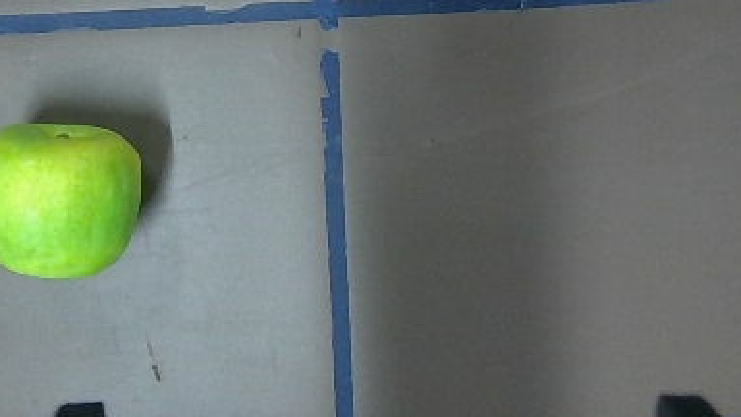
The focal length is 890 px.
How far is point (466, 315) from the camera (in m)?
0.48
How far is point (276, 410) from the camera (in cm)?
49.3
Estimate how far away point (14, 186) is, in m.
0.41
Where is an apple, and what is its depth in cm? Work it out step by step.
Position in the image: (58, 188)
Endpoints: (56, 124), (56, 277)
Span in pixels = 277 - 124 = 153 px
Actual span ≈ 7.4 cm
Distance from the camera = focal length × actual span / span in pixels = 890 × 7.4 / 153 = 43.0 cm
